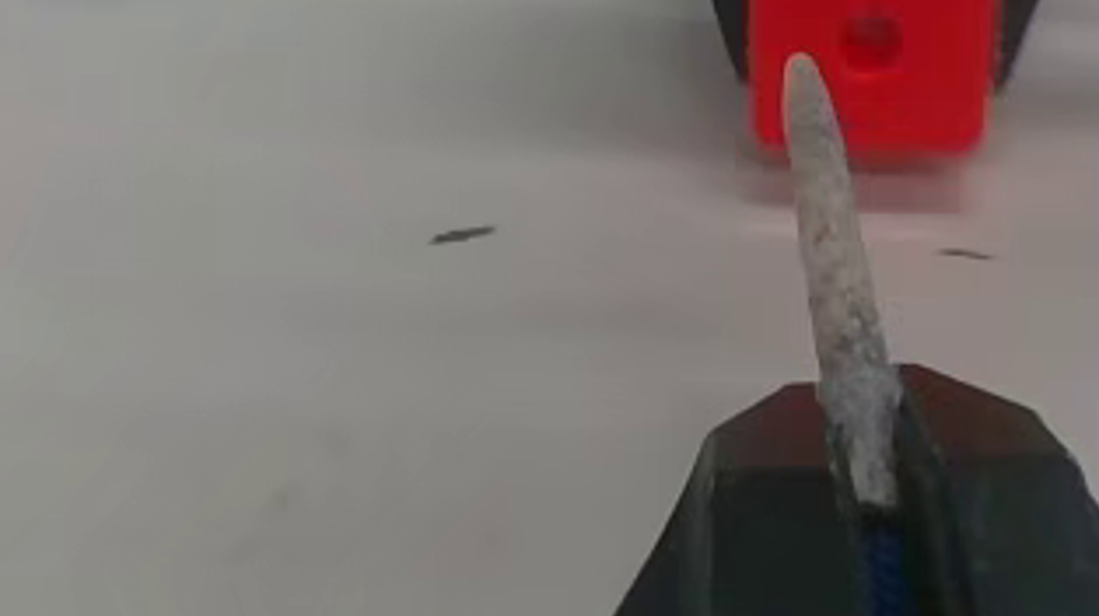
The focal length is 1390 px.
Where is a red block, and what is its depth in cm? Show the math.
Position in the image: (876, 5)
Edge pixels: (747, 12), (999, 12)
Size in pixels = 999 − 747 = 252 px
Real size ≈ 3.0 cm
Depth = focal length × real size ÷ size in pixels = 1390 × 3.0 ÷ 252 = 16.5 cm
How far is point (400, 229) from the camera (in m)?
0.177
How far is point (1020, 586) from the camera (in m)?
0.070
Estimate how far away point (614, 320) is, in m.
0.162
